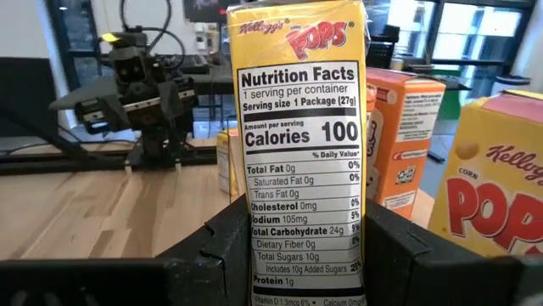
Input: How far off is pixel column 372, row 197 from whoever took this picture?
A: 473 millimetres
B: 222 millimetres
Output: B
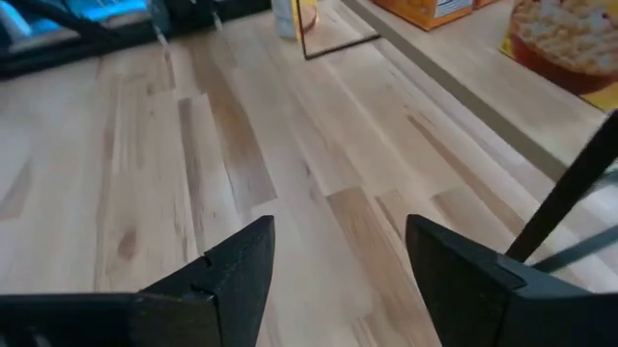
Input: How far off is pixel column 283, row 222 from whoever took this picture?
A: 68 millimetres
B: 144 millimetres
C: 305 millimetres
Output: C
